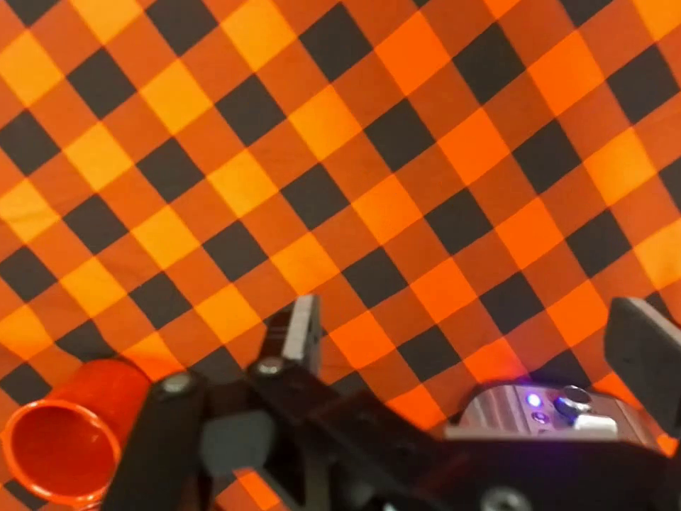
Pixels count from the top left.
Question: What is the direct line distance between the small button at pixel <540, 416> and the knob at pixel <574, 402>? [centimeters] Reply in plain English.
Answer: The distance from the small button at pixel <540, 416> to the knob at pixel <574, 402> is 4 cm.

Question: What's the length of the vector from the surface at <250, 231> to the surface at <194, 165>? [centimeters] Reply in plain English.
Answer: A straight line from the surface at <250, 231> to the surface at <194, 165> would be 7 cm long.

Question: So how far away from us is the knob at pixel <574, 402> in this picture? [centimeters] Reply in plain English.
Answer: The distance from the camera to the knob at pixel <574, 402> is 40 cm.

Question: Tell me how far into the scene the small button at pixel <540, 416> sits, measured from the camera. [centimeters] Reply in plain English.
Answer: The z-distance from the camera to the small button at pixel <540, 416> is 38 cm.

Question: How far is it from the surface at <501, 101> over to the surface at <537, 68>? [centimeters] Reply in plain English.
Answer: A straight line from the surface at <501, 101> to the surface at <537, 68> would be 3 cm long.

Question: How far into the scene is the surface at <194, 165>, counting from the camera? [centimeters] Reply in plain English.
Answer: The distance from the camera to the surface at <194, 165> is 41 cm.

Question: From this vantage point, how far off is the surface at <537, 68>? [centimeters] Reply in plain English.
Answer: The camera depth at the surface at <537, 68> is 36 cm.

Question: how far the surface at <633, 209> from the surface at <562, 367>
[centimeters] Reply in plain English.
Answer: The distance from the surface at <633, 209> to the surface at <562, 367> is 14 cm.

